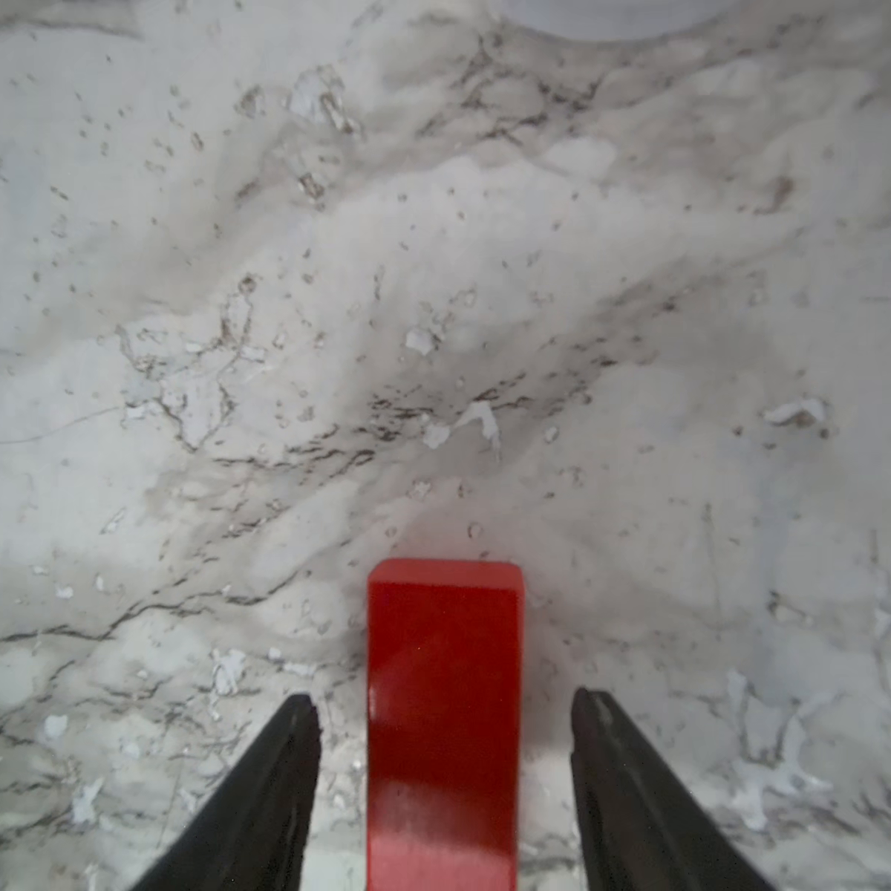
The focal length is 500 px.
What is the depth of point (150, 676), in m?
0.118
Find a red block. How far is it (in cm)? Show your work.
Position in the image: (442, 607)
Endpoints: (369, 724), (519, 726)
Size in the image = √((519 − 369)² + (726 − 724)²) = 150 px
Physical size ≈ 2.9 cm
Distance = focal length × physical size / size in the image = 500 × 2.9 / 150 = 9.7 cm
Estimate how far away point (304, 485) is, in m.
0.111
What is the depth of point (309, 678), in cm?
11.3
